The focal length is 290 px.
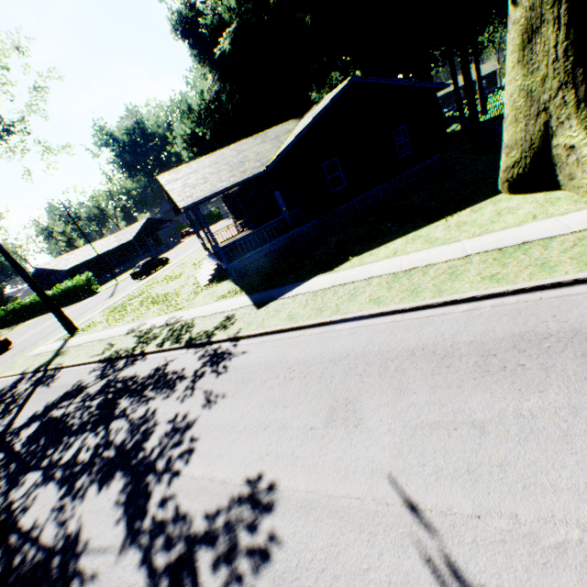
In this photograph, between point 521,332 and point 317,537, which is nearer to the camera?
point 317,537

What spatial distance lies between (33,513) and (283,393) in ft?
19.4

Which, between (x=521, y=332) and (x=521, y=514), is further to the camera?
(x=521, y=332)

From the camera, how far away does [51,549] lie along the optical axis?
206 inches

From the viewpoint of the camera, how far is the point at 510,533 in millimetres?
3018

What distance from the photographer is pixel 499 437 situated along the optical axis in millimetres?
3842

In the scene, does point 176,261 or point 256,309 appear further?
point 176,261

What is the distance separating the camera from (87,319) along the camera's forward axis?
24094mm

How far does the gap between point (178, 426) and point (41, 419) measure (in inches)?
288

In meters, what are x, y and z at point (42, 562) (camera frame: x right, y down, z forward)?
(-4.33, 4.64, 5.06)

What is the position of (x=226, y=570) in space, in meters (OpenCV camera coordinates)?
(-0.87, 3.58, 3.79)

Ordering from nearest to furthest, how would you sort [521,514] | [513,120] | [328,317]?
[521,514], [328,317], [513,120]

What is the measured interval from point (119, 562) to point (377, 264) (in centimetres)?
935

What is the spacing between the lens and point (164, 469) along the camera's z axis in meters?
5.82

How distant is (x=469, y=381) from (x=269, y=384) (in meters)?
4.05

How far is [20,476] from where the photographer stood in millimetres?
7723

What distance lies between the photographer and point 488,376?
4.70 m

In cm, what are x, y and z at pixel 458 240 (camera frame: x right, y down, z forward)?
(511, -164, 910)

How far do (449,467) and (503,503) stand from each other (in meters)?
0.63

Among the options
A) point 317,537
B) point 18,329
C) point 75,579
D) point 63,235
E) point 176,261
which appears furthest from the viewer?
point 63,235

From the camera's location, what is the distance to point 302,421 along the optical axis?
17.9 ft

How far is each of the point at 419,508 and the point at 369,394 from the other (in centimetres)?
198

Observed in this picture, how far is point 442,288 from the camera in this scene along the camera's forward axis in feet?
23.6
